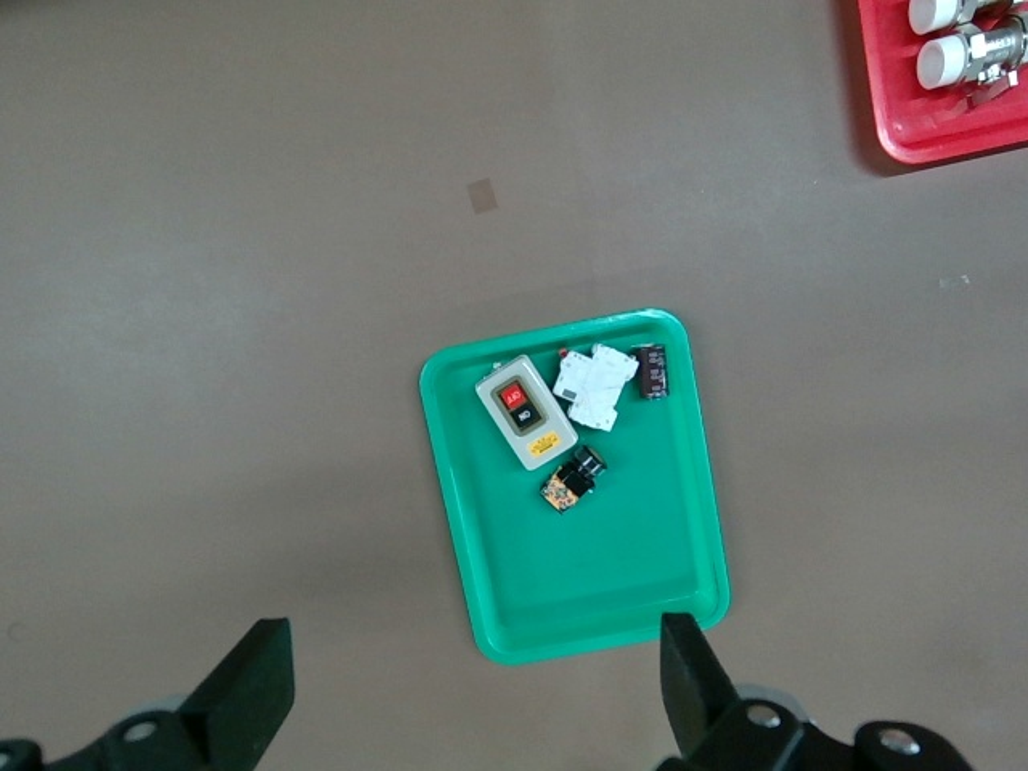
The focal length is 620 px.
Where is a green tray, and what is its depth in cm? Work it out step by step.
Location: (580, 582)
Edge pixels: (547, 327), (607, 646)
Apparent span = sqrt((607 - 547)^2 + (646 - 327)^2) = 325 px
Actual span: about 33.2 cm
Distance from the camera = focal length * actual span / apparent span = 620 * 33.2 / 325 = 63.3 cm
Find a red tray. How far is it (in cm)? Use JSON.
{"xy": [922, 124], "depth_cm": 59.1}
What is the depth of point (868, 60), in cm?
57.9
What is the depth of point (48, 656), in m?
0.672
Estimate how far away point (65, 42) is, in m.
0.591
